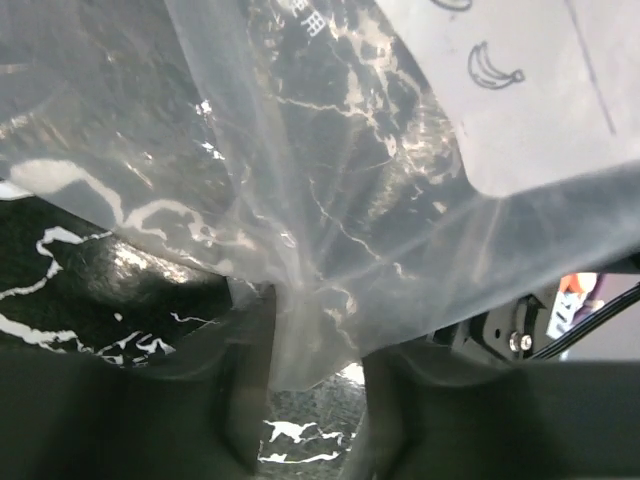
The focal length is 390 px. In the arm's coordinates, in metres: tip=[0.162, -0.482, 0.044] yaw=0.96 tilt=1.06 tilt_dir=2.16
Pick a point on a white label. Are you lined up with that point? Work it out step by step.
White label: at (534, 79)
Where the gripper would land, going straight down: (280, 291)
Offset right in the image ≈ 0.175 m
Offset up in the image ≈ 0.141 m
Image right, in the arm's axes = (cos(yaw), sin(yaw)) = (cos(0.96), sin(0.96)) = (0.574, 0.819)
Image up, in the arm's axes = (-sin(yaw), cos(yaw)) = (-0.819, 0.574)
Move = offset right × image right + offset up × image up = 0.175 × (0.574, 0.819) + 0.141 × (-0.819, 0.574) = (-0.015, 0.224) m
Goal = tip + move = (0.162, -0.482) + (-0.015, 0.224) = (0.147, -0.258) m
Distance to move = √((-0.015)² + 0.224²) = 0.225 m
Lined up (within 0.02 m)? 0.225 ≥ 0.02, so no
